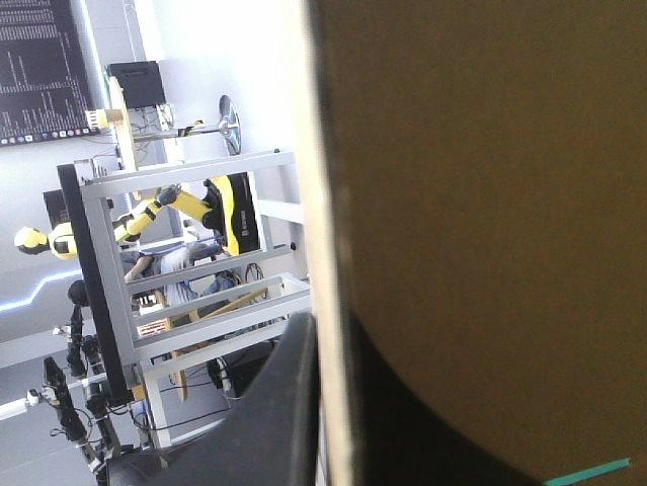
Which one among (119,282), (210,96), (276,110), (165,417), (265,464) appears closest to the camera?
(265,464)

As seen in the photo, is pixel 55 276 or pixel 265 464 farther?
pixel 55 276

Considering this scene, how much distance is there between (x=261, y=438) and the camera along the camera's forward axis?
71mm

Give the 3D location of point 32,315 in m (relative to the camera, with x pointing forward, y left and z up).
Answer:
(5.066, 2.895, -0.718)

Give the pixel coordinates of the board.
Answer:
(485, 203)

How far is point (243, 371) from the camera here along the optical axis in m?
2.31

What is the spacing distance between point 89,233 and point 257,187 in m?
1.76

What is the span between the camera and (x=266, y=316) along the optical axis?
6.747 ft

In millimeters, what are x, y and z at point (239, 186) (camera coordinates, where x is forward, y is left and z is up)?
(3455, 584, 391)

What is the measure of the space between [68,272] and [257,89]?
10.782ft

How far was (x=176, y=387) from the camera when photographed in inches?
96.20

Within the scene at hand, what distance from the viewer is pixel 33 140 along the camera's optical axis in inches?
212.03

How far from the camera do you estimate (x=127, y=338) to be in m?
1.75

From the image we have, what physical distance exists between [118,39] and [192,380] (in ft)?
14.54

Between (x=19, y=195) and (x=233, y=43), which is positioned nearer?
(x=233, y=43)

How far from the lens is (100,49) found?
5401mm

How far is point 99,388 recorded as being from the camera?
1.96 metres

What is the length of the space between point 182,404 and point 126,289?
33.80 inches
